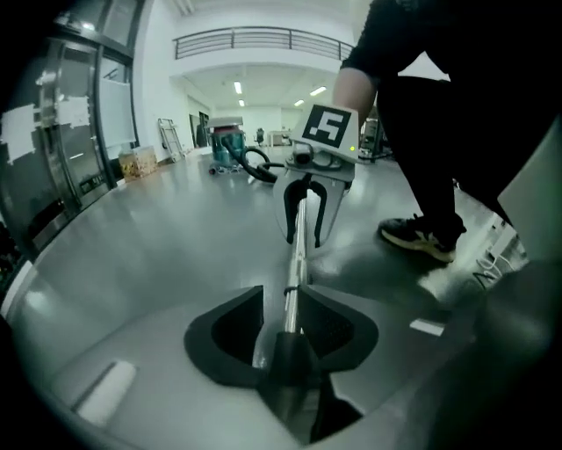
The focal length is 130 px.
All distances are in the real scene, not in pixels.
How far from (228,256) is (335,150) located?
0.320 meters

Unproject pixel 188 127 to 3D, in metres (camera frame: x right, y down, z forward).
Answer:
(-3.033, -3.140, 3.276)

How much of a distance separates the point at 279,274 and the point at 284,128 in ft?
28.632

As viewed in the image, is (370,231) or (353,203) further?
(353,203)

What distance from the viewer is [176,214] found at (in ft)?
1.648

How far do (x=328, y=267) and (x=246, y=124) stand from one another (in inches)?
333.34

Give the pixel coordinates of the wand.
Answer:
(299, 246)

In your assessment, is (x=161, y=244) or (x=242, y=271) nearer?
(x=242, y=271)

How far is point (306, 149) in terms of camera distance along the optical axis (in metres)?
0.168

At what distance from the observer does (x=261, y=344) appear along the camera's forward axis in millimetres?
165

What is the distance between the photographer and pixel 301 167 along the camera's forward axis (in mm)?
193

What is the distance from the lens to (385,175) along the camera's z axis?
1114 mm

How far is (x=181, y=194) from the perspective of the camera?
27.82 inches

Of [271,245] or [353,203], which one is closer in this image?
[271,245]

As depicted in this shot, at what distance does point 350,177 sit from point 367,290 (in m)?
0.233

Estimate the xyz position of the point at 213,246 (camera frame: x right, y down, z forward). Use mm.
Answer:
(-189, 67, 350)

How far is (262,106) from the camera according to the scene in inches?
232.68

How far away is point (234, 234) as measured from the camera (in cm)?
39.6
